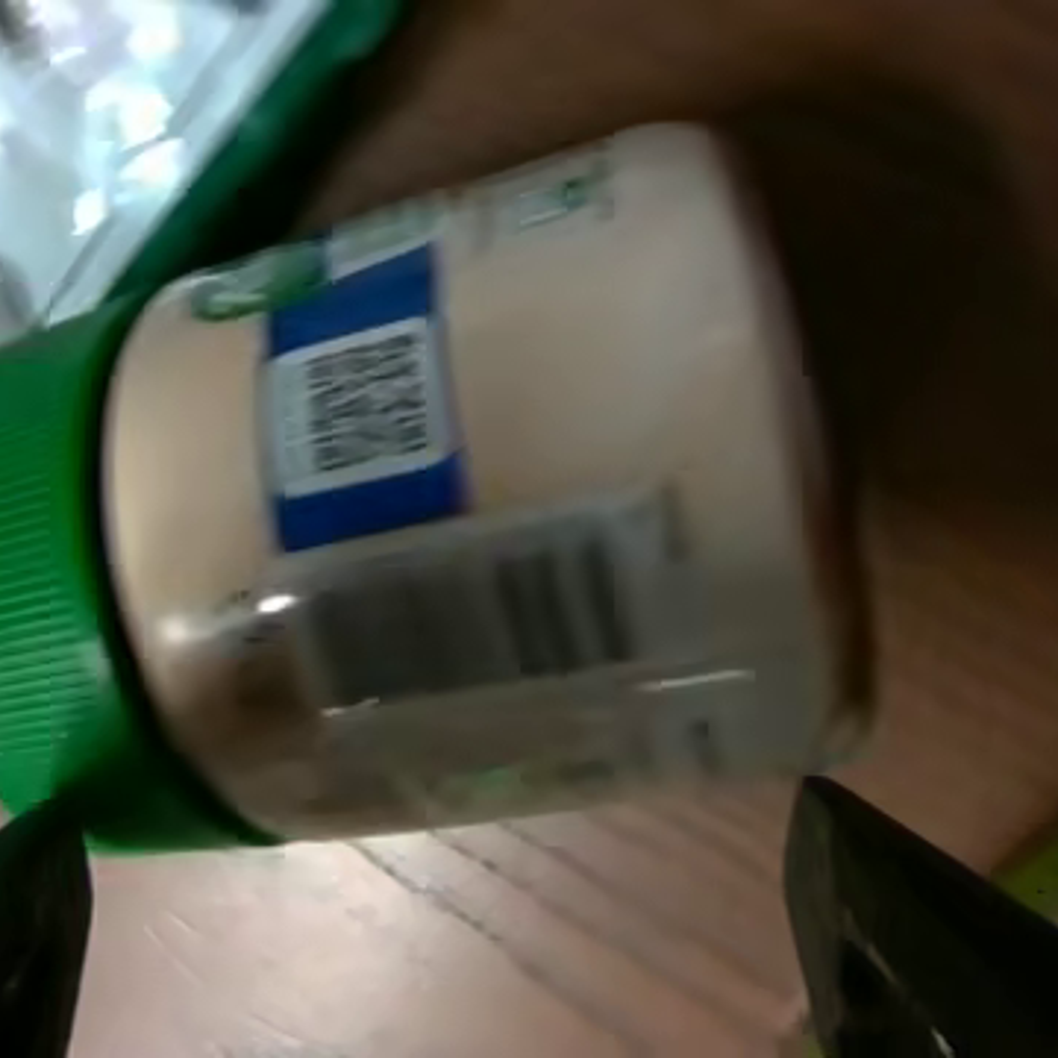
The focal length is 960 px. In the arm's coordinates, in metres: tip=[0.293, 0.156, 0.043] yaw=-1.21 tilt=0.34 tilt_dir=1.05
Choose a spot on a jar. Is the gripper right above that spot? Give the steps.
Jar: pixel (383, 556)
Spot straight below the gripper: (496, 693)
Error right in the image ≈ 0.000 m
Error up in the image ≈ 0.035 m
Image right, in the arm's axes = (cos(yaw), sin(yaw)) = (cos(-1.21), sin(-1.21)) = (0.353, -0.936)
Image up, in the arm's axes = (-sin(yaw), cos(yaw)) = (0.936, 0.353)
Move = error right × image right + error up × image up = 0.000 × (0.353, -0.936) + 0.035 × (0.936, 0.353) = (0.033, 0.012) m
Goal = tip + move = (0.293, 0.156) + (0.033, 0.012) = (0.326, 0.168) m
Distance to move = √(0.033² + 0.012²) = 0.035 m
Lined up (within 0.02 m)? 0.035 ≥ 0.02, so no
